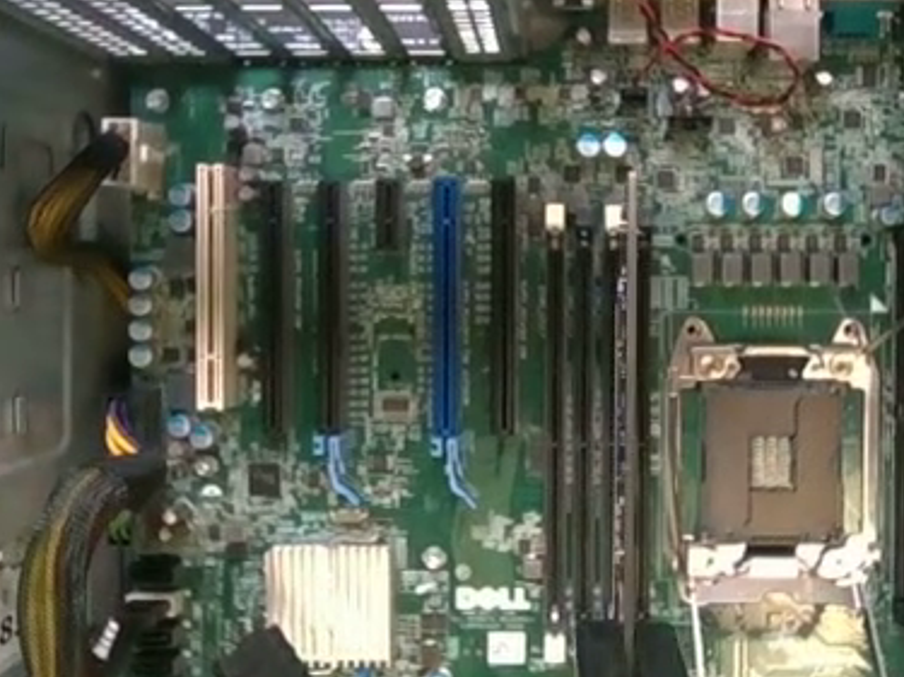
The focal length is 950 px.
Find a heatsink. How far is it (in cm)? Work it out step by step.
Location: (329, 589)
Opposite edges: (268, 604), (391, 604)
Size in the image = 391 − 268 = 123 px
True size ≈ 4.3 cm
Distance from the camera = focal length × true size / size in the image = 950 × 4.3 / 123 = 33.2 cm
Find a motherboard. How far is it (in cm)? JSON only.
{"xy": [512, 352], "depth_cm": 33.8}
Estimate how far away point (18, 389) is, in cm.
28.7
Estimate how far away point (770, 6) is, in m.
0.312
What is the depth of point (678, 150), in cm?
34.3
